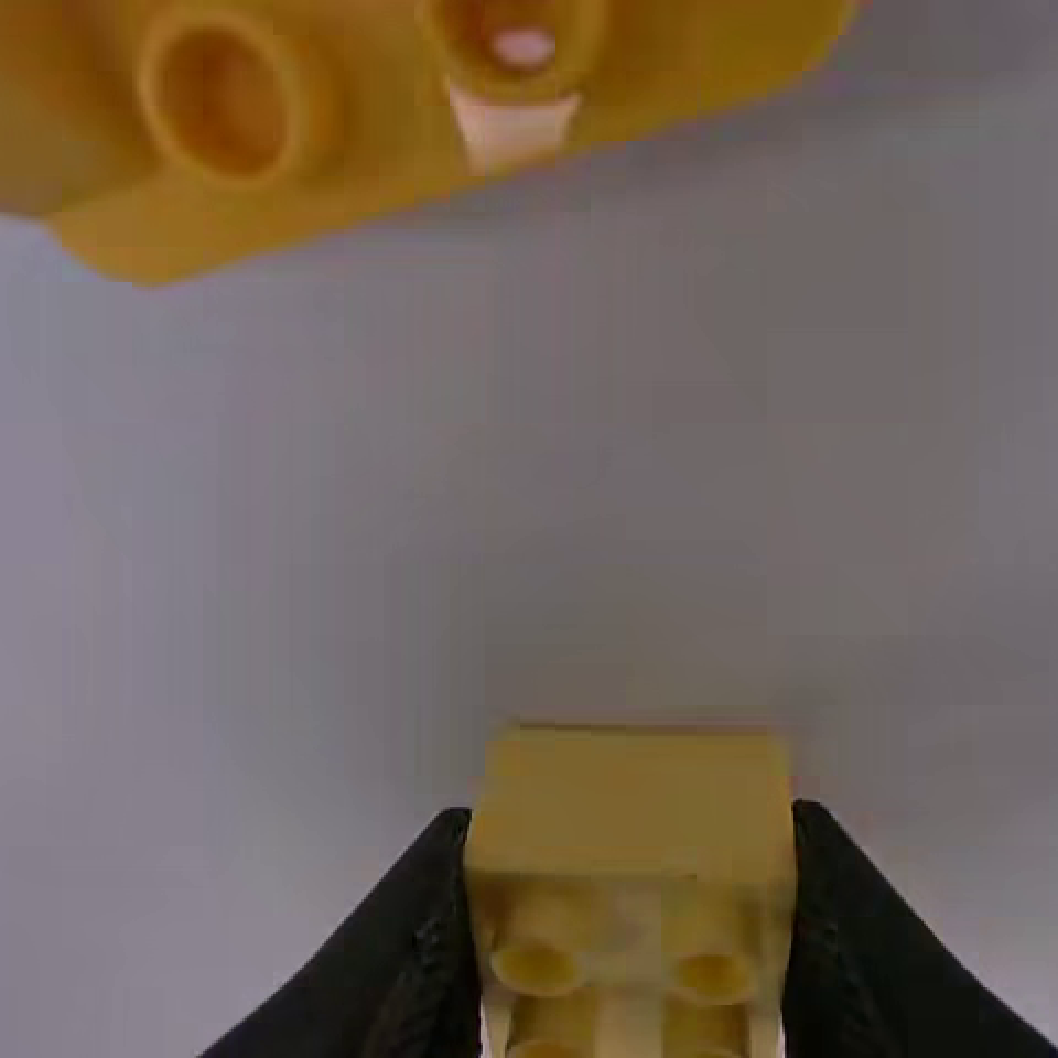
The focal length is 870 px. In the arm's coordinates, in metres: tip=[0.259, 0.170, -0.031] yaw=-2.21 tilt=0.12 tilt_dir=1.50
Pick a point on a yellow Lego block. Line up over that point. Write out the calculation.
Yellow Lego block: pixel (629, 854)
Where the gripper would land: (635, 856)
Gap right in the image ≈ 0.001 m
Gap up in the image ≈ 0.013 m
Image right, in the arm's axes = (cos(yaw), sin(yaw)) = (cos(-2.21), sin(-2.21)) = (-0.597, -0.803)
Image up, in the arm's axes = (-sin(yaw), cos(yaw)) = (0.803, -0.597)
Move = gap right × image right + gap up × image up = 0.001 × (-0.597, -0.803) + 0.013 × (0.803, -0.597) = (0.010, -0.009) m
Goal = tip + move = (0.259, 0.170) + (0.010, -0.009) = (0.269, 0.161) m
Distance to move = √(0.010² + (-0.009)²) = 0.013 m
Lined up to begin with (within 0.02 m)? 0.013 < 0.02, so yes
